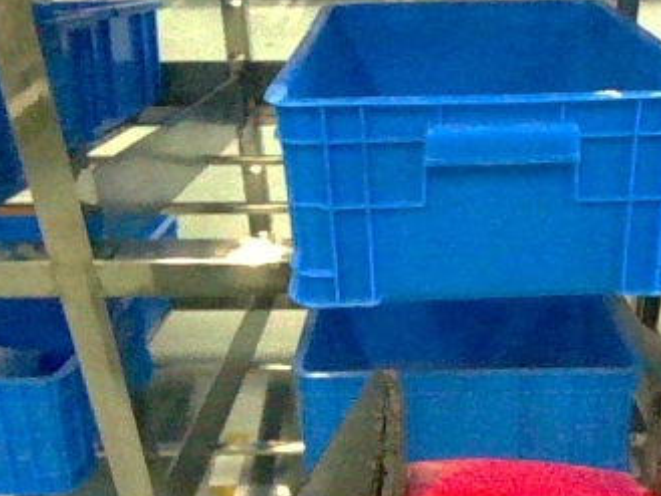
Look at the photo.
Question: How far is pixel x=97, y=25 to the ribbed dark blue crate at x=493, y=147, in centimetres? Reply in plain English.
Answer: A straight line from pixel x=97, y=25 to the ribbed dark blue crate at x=493, y=147 would be 72.2 centimetres long.

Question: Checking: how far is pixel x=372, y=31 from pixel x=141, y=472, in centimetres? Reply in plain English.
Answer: The direct distance between pixel x=372, y=31 and pixel x=141, y=472 works out to 54.2 centimetres.

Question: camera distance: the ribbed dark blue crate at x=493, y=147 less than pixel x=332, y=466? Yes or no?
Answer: no

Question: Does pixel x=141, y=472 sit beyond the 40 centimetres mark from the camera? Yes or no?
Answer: yes

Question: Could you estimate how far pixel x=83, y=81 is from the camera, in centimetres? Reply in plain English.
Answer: Relative to the camera, pixel x=83, y=81 sits at a depth of 105.5 centimetres.

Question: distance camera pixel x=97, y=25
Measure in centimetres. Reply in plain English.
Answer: Pixel x=97, y=25 lies at roughly 109.1 centimetres from the camera.

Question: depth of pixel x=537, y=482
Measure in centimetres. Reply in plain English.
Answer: The camera sees pixel x=537, y=482 at a depth of 8.4 centimetres.

